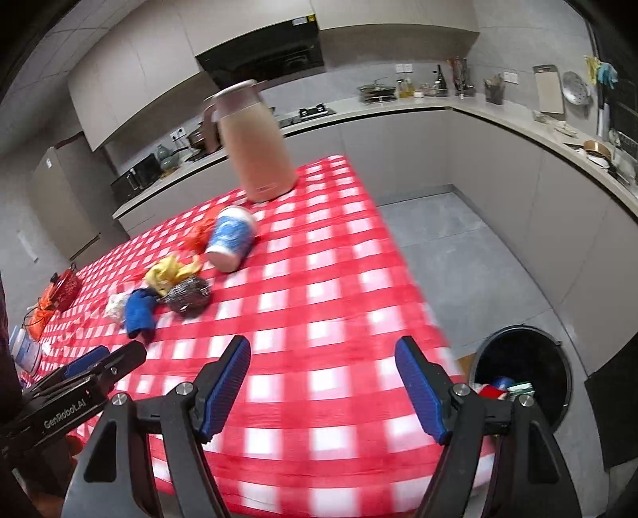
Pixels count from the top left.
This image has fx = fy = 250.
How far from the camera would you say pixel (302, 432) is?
Measured from the camera, pixel (302, 432) is 17.6 cm away.
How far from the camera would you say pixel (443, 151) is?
Measured from the camera, pixel (443, 151) is 156.6 cm away.
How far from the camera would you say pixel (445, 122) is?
Measured from the camera, pixel (445, 122) is 139.3 cm away.
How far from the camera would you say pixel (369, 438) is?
Measured from the camera, pixel (369, 438) is 16.0 cm away.
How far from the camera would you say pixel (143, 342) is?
Measured from the camera, pixel (143, 342) is 29.8 cm away.
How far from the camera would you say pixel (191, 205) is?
Measured from the camera, pixel (191, 205) is 171.2 cm away.
